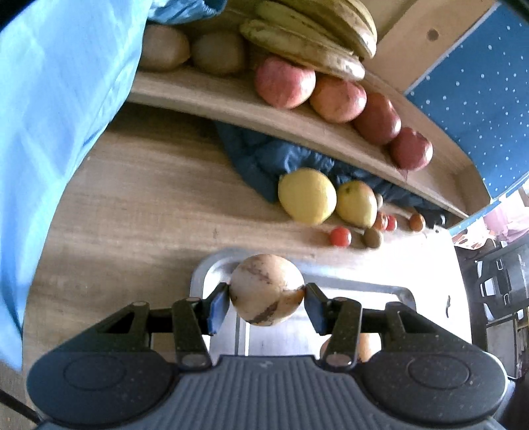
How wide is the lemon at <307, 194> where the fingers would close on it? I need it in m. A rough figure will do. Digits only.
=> 0.06
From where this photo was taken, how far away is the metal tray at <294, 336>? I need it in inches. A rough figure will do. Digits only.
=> 8
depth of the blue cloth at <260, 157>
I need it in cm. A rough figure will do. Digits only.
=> 25
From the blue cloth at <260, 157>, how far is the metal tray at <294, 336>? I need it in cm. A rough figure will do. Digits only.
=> 18
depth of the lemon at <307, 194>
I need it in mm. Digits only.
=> 238
